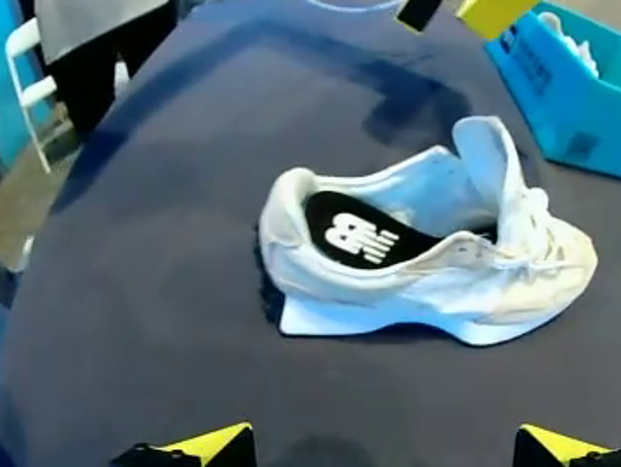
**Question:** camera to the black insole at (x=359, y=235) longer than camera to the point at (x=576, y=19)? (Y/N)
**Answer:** N

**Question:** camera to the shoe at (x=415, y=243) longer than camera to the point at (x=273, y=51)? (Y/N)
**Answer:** N

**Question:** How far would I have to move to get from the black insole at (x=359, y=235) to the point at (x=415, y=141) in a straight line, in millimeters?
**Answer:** around 217 millimeters

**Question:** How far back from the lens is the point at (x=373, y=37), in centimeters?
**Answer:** around 60.4 centimeters

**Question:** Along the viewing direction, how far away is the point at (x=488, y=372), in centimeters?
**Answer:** around 25.1 centimeters

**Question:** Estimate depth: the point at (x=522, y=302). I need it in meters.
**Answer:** around 0.236 meters

